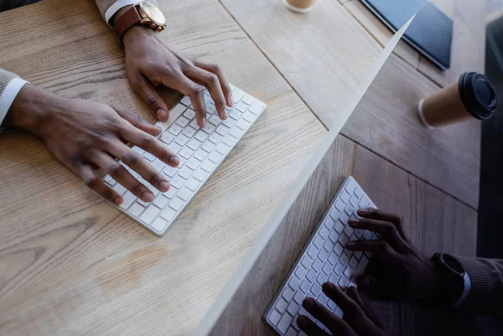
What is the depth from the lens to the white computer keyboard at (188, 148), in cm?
58.9
